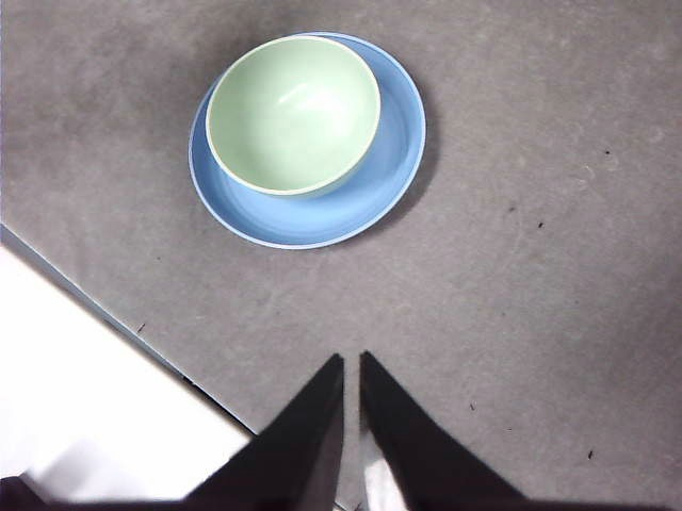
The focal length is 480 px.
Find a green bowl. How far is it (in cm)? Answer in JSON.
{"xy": [292, 116], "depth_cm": 43.8}
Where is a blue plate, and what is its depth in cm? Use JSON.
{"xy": [282, 223], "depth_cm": 41.7}
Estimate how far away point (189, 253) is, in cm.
43.0
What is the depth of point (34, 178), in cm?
47.8
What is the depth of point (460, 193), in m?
0.407
